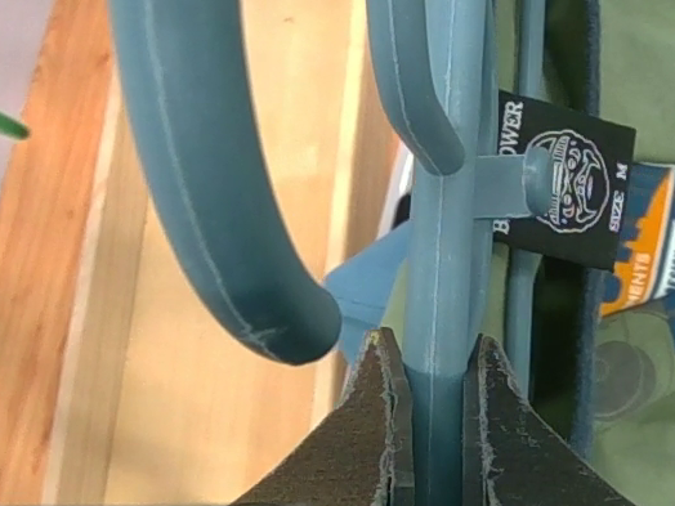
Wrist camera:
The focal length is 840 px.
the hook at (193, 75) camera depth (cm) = 6.6
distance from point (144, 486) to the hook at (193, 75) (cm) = 63.6
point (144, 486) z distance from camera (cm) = 65.8
